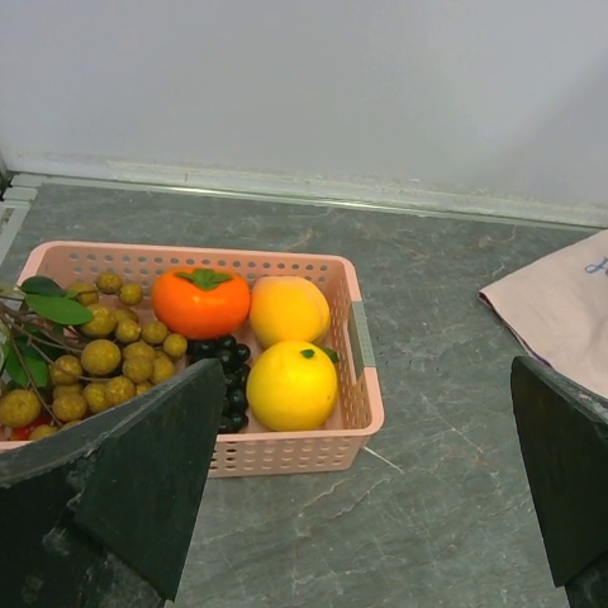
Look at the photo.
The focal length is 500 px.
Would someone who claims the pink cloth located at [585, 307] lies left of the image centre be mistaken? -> Yes
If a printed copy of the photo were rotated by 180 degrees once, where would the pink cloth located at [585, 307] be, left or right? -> Left
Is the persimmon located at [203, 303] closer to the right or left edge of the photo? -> Left
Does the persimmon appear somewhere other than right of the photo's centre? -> Yes
